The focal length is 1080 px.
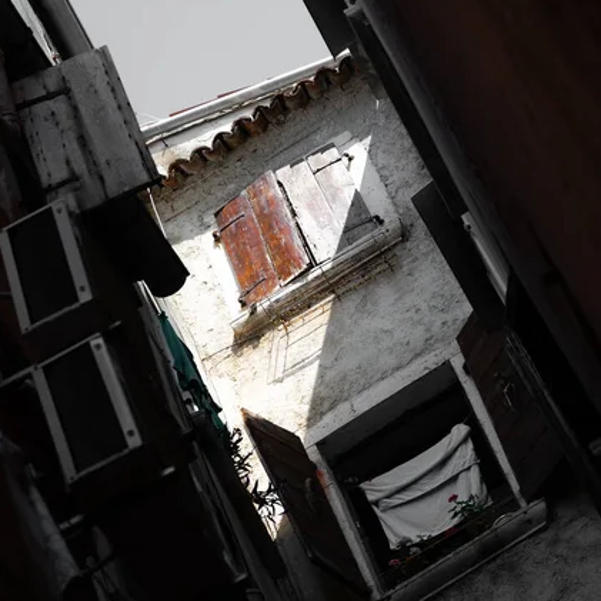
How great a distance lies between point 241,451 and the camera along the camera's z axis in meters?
12.2

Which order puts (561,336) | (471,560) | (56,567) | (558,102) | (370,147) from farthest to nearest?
1. (370,147)
2. (471,560)
3. (56,567)
4. (561,336)
5. (558,102)

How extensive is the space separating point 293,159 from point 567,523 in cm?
568

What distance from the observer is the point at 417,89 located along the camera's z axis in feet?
12.7

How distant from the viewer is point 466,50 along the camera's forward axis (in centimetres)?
258

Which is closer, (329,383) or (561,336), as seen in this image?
(561,336)

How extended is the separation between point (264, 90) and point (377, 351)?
454 cm

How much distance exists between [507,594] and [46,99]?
21.0 feet

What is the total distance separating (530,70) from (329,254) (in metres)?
10.3

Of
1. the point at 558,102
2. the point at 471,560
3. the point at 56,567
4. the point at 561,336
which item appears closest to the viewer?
the point at 558,102

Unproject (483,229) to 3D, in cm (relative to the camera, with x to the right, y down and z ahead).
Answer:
(91, -36, 544)

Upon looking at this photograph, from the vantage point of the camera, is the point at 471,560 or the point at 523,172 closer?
the point at 523,172

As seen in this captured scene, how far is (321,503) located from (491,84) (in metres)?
9.35

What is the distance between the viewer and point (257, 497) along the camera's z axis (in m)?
10.0

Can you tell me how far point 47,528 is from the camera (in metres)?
3.51

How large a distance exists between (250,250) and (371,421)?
8.45 ft

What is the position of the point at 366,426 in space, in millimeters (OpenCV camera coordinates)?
(742, 1420, 12276)

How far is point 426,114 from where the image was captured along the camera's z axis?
14.4 feet

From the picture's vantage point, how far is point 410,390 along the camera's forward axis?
12005 mm

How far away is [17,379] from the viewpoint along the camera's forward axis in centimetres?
462

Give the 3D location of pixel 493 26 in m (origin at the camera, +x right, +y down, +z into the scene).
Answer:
(0.44, -0.63, 2.48)

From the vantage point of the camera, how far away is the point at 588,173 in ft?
7.53

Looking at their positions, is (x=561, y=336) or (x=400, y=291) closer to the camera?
(x=561, y=336)
